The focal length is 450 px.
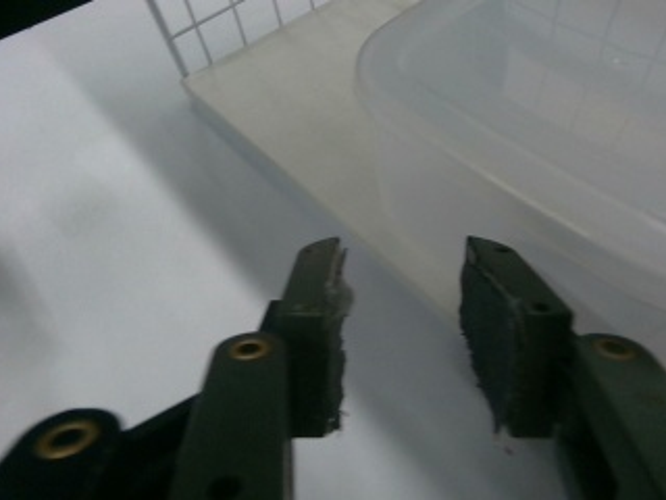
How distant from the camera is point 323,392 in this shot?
80mm

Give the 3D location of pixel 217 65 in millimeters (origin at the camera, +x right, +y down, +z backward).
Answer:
(-64, -103, -257)

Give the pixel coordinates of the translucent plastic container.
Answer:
(590, 134)

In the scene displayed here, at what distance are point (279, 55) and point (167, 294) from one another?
0.147 m

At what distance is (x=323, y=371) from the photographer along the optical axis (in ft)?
0.259

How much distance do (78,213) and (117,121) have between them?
0.218 ft

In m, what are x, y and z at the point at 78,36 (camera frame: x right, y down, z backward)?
(-0.175, -0.147, -0.323)

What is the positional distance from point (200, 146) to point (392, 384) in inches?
6.27

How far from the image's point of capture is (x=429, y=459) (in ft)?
0.460

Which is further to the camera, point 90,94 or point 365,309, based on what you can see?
point 90,94

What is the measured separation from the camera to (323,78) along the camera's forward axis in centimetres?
23.7

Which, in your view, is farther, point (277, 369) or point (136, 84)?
point (136, 84)

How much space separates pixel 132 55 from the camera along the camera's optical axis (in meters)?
0.301

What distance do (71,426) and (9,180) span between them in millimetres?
237

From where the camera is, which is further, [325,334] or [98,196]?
[98,196]

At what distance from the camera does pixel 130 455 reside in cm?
6.3

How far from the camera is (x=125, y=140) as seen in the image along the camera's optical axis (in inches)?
9.98

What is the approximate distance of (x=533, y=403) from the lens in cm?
7.7
